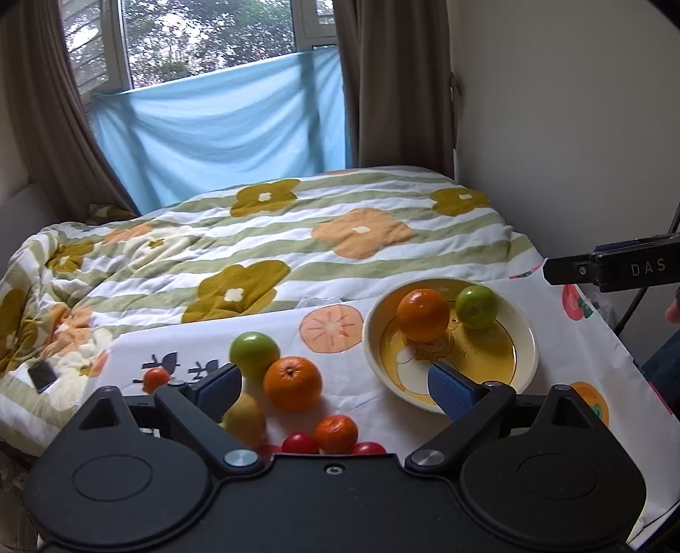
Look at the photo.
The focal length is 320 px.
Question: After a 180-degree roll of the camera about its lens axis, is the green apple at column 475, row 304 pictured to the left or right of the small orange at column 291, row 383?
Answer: left

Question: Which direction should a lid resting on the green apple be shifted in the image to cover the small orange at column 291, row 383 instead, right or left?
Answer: left

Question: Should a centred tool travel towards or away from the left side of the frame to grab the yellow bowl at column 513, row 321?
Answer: away from

